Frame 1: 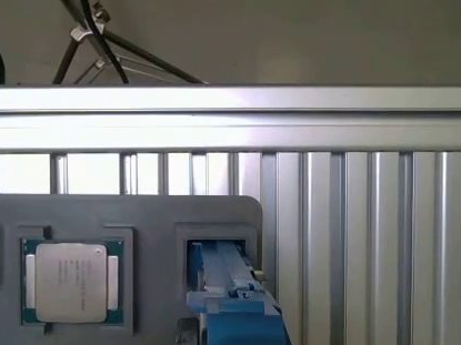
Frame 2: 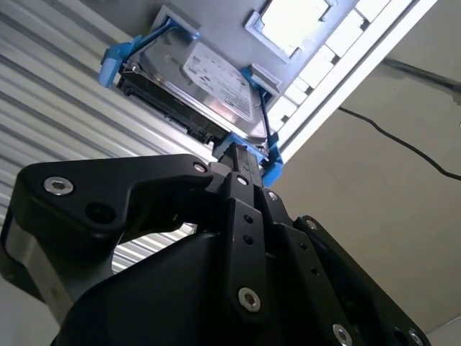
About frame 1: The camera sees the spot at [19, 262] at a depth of 22.3 centimeters.
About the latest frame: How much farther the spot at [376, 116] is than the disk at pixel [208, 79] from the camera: 103.7 centimeters.
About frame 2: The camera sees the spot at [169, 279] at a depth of 6.9 centimeters.
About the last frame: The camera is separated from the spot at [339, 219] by 161.4 centimeters.
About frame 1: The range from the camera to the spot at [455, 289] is 26.6 centimeters.
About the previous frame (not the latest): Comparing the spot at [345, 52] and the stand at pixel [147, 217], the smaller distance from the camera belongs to the stand at pixel [147, 217].
